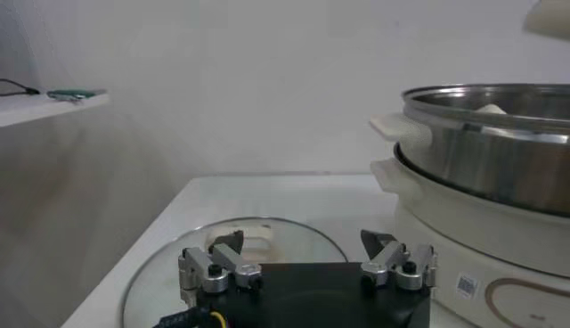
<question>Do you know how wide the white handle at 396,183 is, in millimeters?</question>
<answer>32</answer>
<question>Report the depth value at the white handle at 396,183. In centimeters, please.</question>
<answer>31.7</answer>
